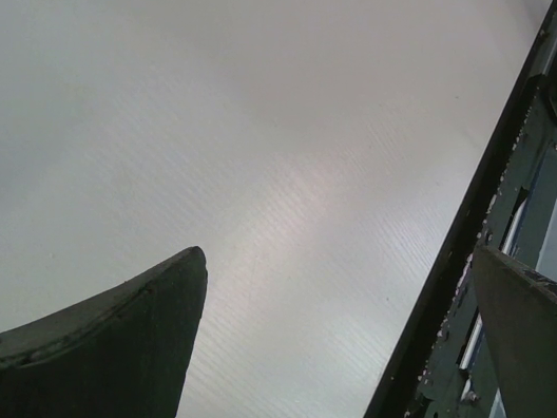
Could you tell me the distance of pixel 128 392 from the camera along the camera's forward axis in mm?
101

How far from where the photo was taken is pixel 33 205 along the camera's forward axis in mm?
212

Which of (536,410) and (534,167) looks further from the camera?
(534,167)

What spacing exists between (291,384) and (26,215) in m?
0.173

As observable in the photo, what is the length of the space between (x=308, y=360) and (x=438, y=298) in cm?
15.3

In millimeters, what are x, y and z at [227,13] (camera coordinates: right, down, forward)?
(-29, -116, 274)

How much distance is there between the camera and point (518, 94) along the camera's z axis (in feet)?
1.688

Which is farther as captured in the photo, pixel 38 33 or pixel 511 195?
pixel 511 195

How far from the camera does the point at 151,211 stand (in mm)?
241

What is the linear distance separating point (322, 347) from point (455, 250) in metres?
0.179

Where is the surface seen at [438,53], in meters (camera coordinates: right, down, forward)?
(0.149, -0.146, 0.407)

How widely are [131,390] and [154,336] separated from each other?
0.047ft

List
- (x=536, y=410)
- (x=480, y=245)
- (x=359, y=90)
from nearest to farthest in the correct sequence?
1. (x=536, y=410)
2. (x=359, y=90)
3. (x=480, y=245)

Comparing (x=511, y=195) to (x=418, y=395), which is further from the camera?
(x=511, y=195)

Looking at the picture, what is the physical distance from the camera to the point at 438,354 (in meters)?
0.373

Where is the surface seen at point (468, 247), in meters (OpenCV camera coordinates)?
(0.182, 0.037, 0.415)

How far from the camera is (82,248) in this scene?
222mm

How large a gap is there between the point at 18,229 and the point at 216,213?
9.3 centimetres

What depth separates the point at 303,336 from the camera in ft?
0.960

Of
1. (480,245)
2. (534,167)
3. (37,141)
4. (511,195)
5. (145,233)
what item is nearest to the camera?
(37,141)

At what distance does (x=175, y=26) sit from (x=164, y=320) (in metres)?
0.187

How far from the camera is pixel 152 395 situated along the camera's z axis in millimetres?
113

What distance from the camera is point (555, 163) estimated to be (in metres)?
0.546
